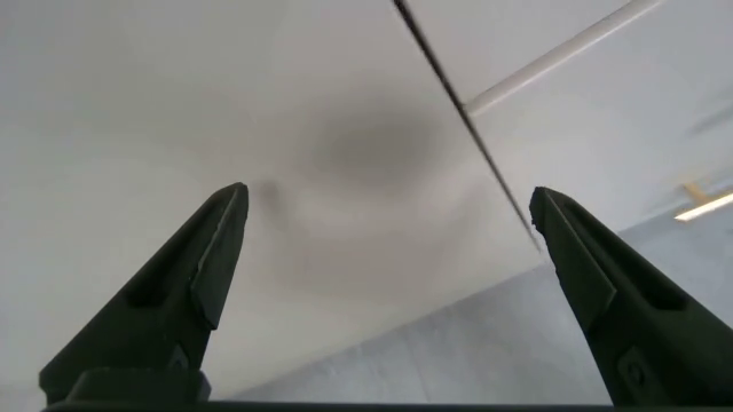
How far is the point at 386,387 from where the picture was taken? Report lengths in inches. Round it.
Approx. 26in
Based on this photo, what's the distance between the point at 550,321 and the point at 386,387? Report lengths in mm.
Approx. 296mm
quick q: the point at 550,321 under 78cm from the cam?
Yes
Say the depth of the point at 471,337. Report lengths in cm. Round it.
Approx. 60cm
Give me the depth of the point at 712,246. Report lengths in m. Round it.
Approx. 0.48m
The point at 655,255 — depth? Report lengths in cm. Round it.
Approx. 51cm
